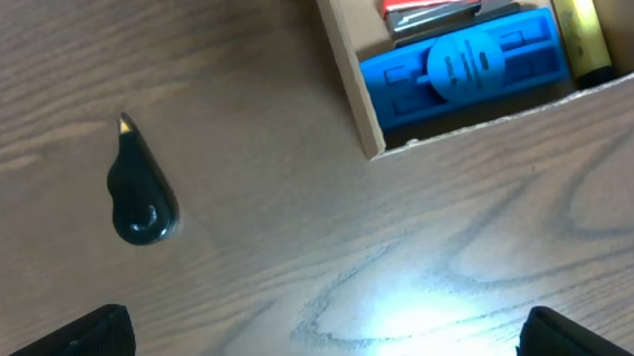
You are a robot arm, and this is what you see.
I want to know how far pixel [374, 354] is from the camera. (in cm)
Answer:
The depth is 32.0 cm.
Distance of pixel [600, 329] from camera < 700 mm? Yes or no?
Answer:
yes
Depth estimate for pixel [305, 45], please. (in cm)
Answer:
The depth is 32.6 cm.
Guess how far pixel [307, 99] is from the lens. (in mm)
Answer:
The depth is 326 mm.
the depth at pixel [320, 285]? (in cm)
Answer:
32.3 cm from the camera.
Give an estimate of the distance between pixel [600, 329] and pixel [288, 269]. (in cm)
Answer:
24.1 cm
